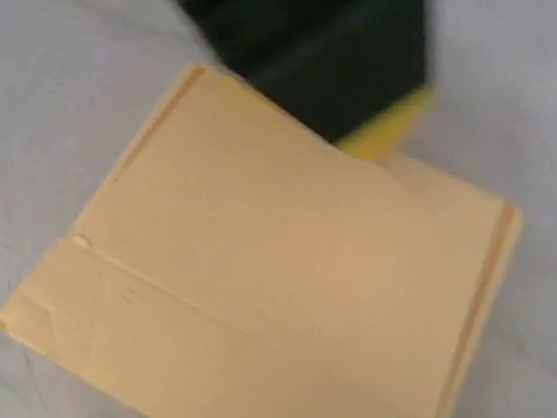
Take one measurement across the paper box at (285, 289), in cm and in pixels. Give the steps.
True size ≈ 14.8 cm
Opposite edges: (101, 190), (461, 383)
Size in the image = √((461 − 101)² + (383 − 190)²) = 408 px
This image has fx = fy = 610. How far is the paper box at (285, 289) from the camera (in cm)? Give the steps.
Depth = focal length × true size / size in the image = 610 × 14.8 / 408 = 22.1 cm
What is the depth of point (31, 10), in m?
0.331
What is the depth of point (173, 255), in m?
0.221
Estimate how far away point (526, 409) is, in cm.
24.8
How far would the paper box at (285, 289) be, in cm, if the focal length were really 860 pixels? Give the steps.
Depth = focal length × true size / size in the image = 860 × 14.8 / 408 = 31.2 cm
